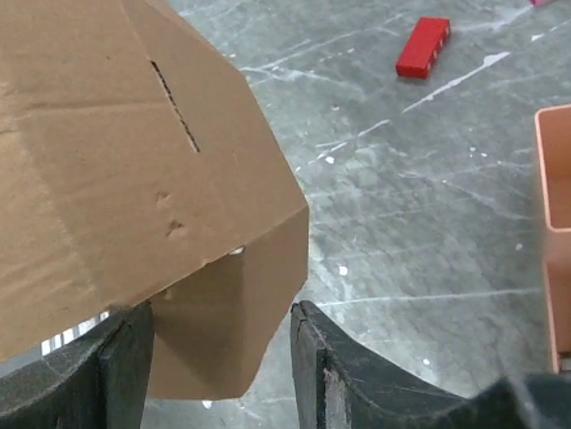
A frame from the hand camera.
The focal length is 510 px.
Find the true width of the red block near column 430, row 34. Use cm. 3.0 cm.
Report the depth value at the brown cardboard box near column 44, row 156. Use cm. 11.3 cm.
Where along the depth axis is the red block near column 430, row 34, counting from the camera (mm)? 460 mm.
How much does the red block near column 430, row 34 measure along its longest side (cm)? 6.1 cm.
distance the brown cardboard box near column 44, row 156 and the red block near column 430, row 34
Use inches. 17.5 in.
